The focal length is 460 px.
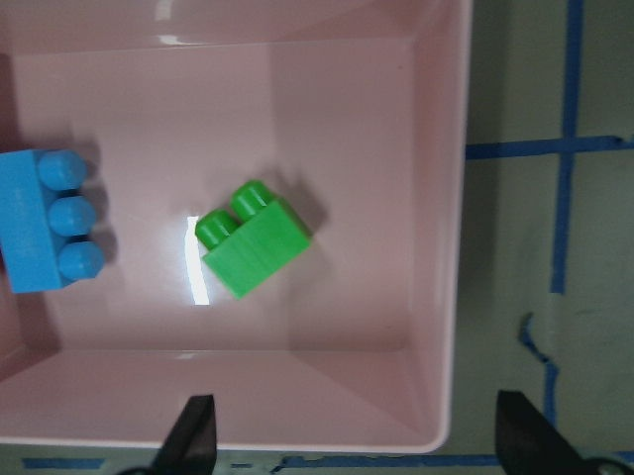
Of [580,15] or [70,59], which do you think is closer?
[580,15]

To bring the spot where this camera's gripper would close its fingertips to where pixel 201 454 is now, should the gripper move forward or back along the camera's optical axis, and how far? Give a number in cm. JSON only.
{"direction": "back", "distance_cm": 3.0}

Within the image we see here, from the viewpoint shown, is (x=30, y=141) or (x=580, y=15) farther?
(x=30, y=141)

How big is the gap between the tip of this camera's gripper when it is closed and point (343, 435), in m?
0.110

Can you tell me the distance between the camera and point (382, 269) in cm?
33.0

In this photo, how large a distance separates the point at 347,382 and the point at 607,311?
7.61 inches

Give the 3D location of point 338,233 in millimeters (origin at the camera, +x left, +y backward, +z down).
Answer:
(-14, -326, -3)

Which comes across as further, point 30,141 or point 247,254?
point 30,141

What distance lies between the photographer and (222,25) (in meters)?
0.270

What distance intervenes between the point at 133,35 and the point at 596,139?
0.305 meters

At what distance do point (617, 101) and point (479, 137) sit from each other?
0.293 feet

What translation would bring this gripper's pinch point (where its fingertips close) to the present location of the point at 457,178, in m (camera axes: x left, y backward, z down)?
(-0.053, -0.058, -0.086)

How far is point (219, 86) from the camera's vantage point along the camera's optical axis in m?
0.310

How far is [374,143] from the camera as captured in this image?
31.2 cm

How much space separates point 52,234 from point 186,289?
0.096 metres

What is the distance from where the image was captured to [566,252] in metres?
0.320

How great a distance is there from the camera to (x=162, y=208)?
330 millimetres

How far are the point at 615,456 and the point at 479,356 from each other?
0.137 meters

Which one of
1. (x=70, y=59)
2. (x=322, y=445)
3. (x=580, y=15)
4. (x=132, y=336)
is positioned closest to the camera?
(x=322, y=445)

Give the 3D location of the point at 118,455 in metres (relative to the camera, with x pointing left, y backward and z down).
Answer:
(0.166, -0.381, 0.181)

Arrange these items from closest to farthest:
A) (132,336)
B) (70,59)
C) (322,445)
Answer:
(322,445) → (70,59) → (132,336)

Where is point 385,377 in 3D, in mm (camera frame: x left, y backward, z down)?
(-45, -310, 94)

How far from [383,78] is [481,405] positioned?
25.1 cm

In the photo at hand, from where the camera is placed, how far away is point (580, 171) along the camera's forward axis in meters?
0.308

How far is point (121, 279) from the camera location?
13.50 inches

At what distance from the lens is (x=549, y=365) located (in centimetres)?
34.0

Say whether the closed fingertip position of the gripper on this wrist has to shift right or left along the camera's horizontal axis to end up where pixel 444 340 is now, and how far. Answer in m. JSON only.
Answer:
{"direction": "right", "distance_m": 0.053}
